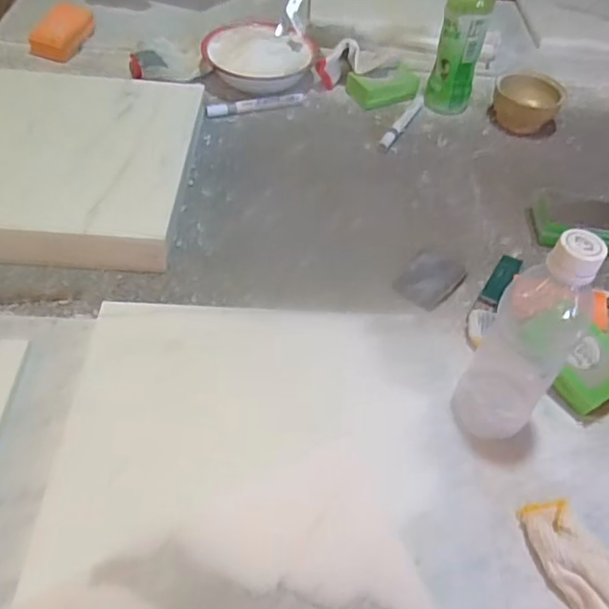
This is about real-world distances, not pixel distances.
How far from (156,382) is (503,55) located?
0.821 meters

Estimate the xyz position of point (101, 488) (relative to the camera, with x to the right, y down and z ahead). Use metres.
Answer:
(-0.154, 0.139, 0.454)

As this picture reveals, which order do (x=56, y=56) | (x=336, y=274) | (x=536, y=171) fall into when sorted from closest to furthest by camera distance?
(x=336, y=274) < (x=536, y=171) < (x=56, y=56)

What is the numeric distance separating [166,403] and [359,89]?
56.5 cm

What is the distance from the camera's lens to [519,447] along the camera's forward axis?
1.679 feet

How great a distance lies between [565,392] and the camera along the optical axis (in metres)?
0.535

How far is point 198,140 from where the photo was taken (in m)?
0.789

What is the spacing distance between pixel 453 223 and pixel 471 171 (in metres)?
0.118

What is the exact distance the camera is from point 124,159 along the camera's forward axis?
2.237ft

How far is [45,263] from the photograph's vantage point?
61.8 centimetres

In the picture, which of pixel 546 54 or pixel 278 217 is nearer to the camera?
pixel 278 217

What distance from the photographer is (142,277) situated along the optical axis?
2.028 feet

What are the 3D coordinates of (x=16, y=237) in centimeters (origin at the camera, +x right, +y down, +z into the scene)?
(-29.1, -6.7, 60.4)

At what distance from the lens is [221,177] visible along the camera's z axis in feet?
2.422

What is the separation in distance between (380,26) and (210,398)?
0.698 m

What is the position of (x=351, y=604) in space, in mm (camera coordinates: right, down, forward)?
(31, 196, 390)

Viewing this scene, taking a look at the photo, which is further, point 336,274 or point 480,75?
point 480,75

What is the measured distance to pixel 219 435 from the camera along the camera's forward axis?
492mm

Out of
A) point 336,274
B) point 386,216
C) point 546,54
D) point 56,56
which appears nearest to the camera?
point 336,274

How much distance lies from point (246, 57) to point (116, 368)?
20.73 inches

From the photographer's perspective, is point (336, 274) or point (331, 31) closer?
point (336, 274)

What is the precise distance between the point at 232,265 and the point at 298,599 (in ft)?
1.154

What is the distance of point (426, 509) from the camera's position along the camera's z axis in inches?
18.19
